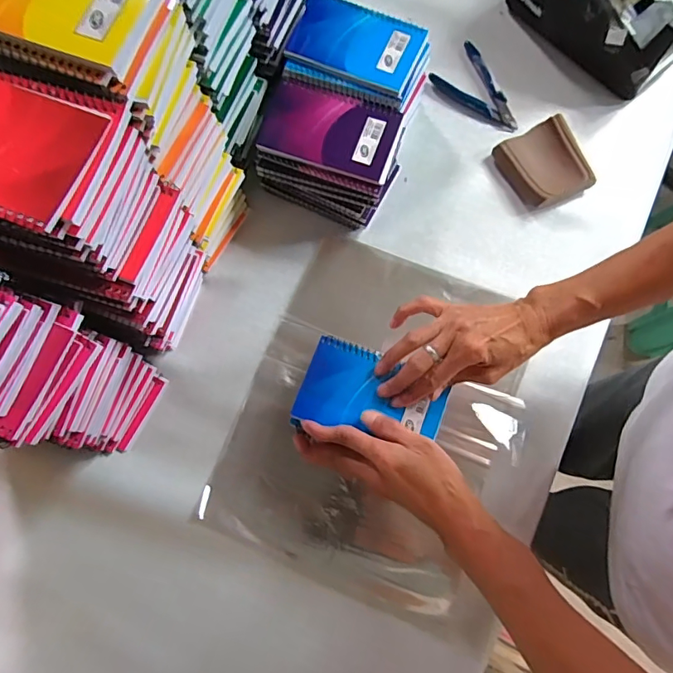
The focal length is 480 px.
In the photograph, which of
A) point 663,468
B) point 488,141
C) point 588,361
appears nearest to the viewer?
point 663,468

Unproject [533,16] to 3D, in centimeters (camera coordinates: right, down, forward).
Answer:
(23.9, -38.8, 57.8)

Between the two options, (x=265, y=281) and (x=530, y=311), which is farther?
(x=265, y=281)

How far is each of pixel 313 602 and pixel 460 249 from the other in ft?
1.295

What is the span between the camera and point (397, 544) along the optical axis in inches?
18.48

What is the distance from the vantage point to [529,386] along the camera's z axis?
0.492 meters

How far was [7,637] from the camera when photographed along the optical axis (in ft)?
1.501

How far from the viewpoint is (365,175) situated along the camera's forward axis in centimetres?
46.5

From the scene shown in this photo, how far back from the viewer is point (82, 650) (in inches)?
17.91

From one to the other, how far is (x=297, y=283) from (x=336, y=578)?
30.3 centimetres

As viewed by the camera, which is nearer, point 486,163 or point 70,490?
point 70,490

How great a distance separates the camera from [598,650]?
1.047ft

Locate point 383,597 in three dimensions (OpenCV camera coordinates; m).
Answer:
(0.044, 0.243, 0.444)

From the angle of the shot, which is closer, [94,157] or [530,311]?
[94,157]

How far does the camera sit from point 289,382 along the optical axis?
0.507 meters

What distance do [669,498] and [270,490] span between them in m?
0.343

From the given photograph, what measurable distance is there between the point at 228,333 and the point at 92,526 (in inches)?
9.20

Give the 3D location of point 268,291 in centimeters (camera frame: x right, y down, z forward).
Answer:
(-7.7, -5.1, 53.3)

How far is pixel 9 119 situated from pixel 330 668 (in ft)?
1.659

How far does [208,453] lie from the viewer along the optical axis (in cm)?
48.7

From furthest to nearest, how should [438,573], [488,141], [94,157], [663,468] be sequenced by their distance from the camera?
[488,141]
[438,573]
[663,468]
[94,157]

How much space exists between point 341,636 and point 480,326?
1.040 feet

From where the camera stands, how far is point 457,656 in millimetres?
434
